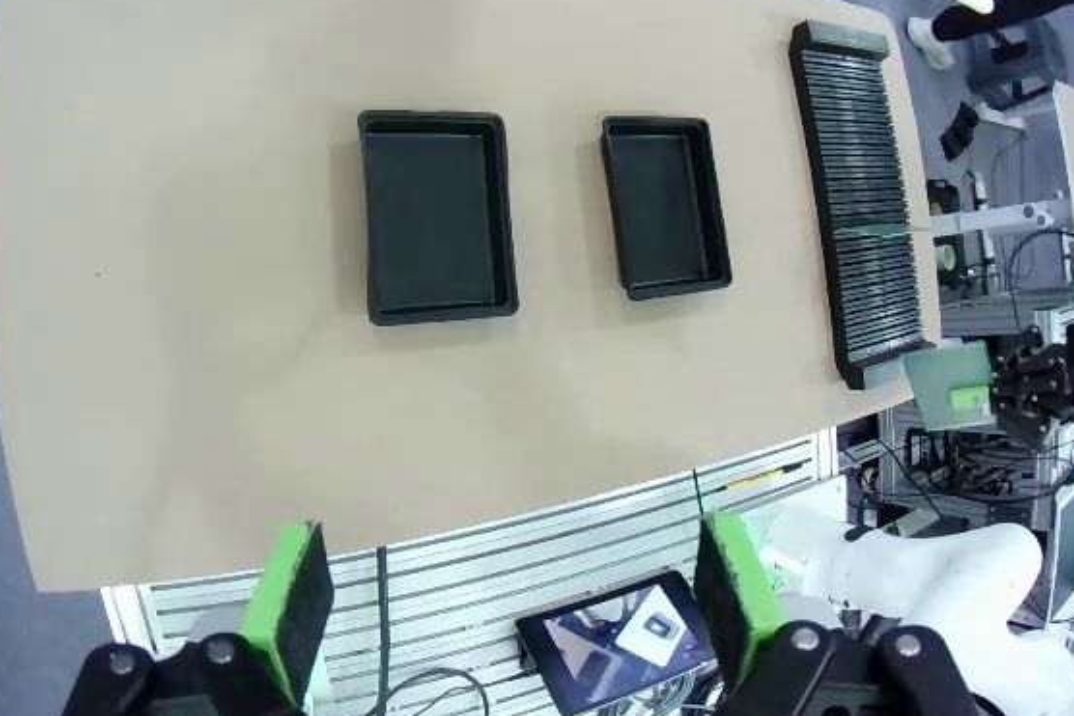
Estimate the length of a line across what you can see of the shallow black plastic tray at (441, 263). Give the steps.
Real size ≈ 13.1 cm
Edge pixels: (367, 219), (508, 213)
Size in the image = √((508 - 367)² + (219 - 213)²) = 141 px
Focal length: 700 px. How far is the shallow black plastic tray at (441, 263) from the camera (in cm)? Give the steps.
Distance from the camera = focal length × real size / size in the image = 700 × 13.1 / 141 = 65.0 cm
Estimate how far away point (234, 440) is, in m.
0.568
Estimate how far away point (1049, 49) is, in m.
2.148
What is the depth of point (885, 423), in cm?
202.2
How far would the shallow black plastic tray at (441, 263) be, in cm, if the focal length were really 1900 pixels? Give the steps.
Distance from the camera = focal length × real size / size in the image = 1900 × 13.1 / 141 = 176.5 cm
